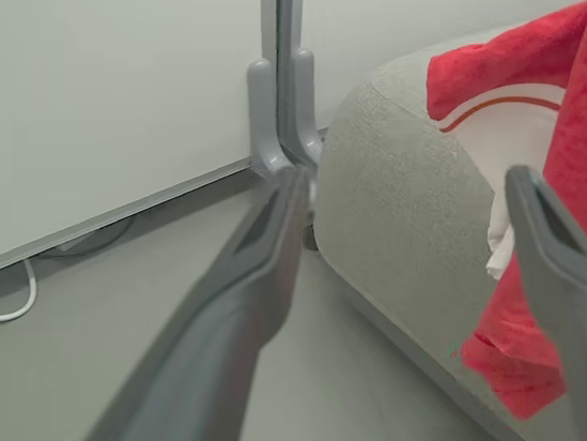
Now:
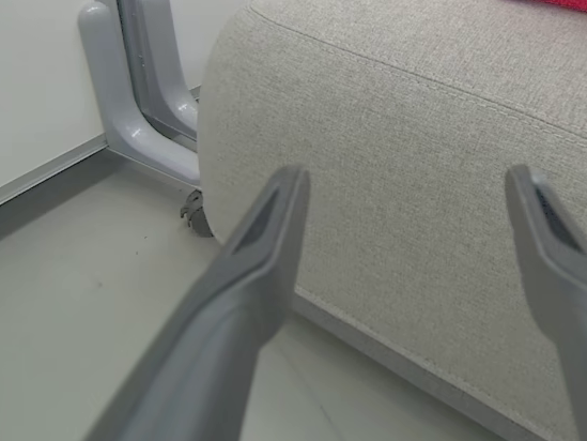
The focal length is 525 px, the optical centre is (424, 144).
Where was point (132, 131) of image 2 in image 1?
[270, 157]
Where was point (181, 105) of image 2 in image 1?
[309, 142]
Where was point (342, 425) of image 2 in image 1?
[389, 422]
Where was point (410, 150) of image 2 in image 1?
[462, 204]
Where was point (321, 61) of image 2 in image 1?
[410, 130]
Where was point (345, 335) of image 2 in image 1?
[403, 347]
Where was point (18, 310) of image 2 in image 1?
[168, 280]
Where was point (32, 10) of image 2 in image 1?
[219, 61]
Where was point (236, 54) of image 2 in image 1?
[354, 115]
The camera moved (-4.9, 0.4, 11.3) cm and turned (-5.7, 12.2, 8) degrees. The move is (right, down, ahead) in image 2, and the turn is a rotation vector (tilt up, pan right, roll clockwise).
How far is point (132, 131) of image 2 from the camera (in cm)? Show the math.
Match in image 1: (270, 157)
Lens distortion: small
Without the rotation = (270, 157) rotated by (5.7, -12.2, -8) degrees = (139, 135)
Parallax in x = 139 - 132 = 7 px, too small to triangulate
Depth ≈ 65.2 cm
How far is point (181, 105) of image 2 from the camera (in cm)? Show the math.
Match in image 1: (309, 142)
Lens distortion: small
Without the rotation = (309, 142) rotated by (5.7, -12.2, -8) degrees = (181, 113)
Parallax in y = 113 - 105 = 8 px, too small to triangulate
Depth ≈ 71.1 cm
